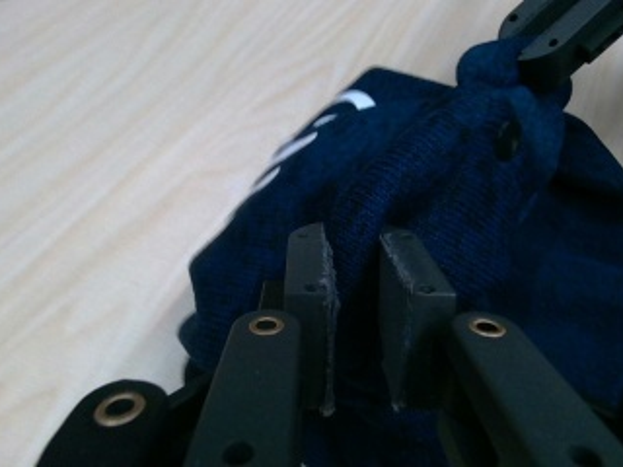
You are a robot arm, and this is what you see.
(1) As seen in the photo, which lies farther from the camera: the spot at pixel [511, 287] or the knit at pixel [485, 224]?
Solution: the spot at pixel [511, 287]
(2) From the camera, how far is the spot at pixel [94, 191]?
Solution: 22.6 centimeters
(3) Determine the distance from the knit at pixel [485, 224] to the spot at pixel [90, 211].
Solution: 19.3 centimeters
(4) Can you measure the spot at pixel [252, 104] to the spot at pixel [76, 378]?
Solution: 17.7 centimeters
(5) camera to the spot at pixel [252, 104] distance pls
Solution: 26.3 centimeters
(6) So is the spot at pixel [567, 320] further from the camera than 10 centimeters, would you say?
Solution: yes
